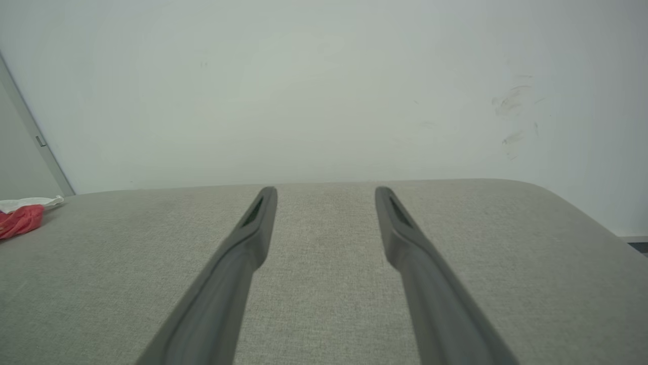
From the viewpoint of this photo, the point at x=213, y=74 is 626 mm away.
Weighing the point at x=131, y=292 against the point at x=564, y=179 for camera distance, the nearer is the point at x=131, y=292.
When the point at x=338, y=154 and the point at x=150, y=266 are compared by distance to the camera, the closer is the point at x=150, y=266.
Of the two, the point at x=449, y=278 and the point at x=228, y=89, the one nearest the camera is the point at x=449, y=278.
